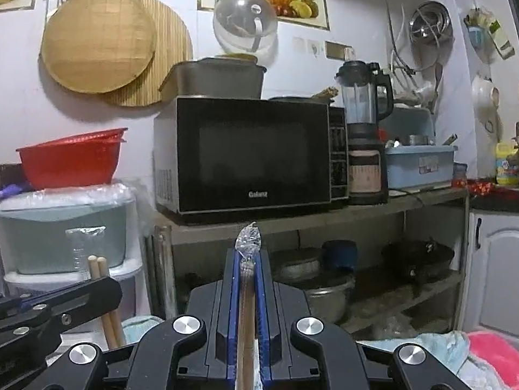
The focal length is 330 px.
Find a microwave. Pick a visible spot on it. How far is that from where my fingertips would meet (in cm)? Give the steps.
Where the fingertips would meet: pixel (248, 269), depth ≈ 12.9 cm
Microwave: pixel (223, 156), depth ≈ 73.6 cm
Ahead = object depth - fingertip depth = 73.6 - 12.9 = 60.7 cm
Right of the fingertips ≈ -5.1 cm
Down from the fingertips ≈ -8.5 cm
Straight-line distance = sqrt(ahead^2 + right^2 + down^2) = sqrt(60.7^2 + (-5.1)^2 + (-8.5)^2) = 61.5 cm
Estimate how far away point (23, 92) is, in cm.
85.3
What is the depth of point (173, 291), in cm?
66.8
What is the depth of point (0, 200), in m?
0.574
